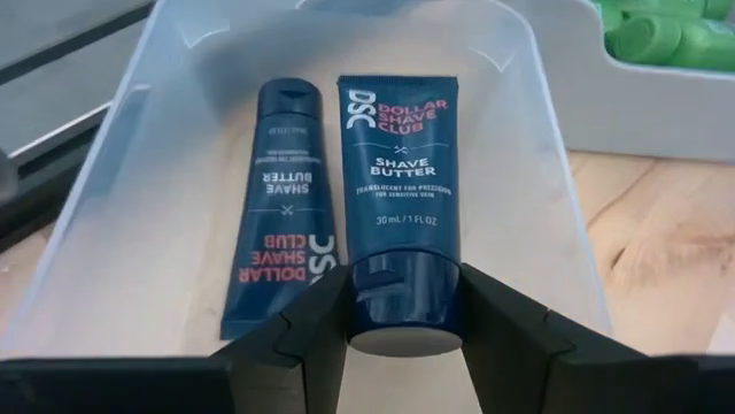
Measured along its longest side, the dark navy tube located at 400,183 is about 0.08m.
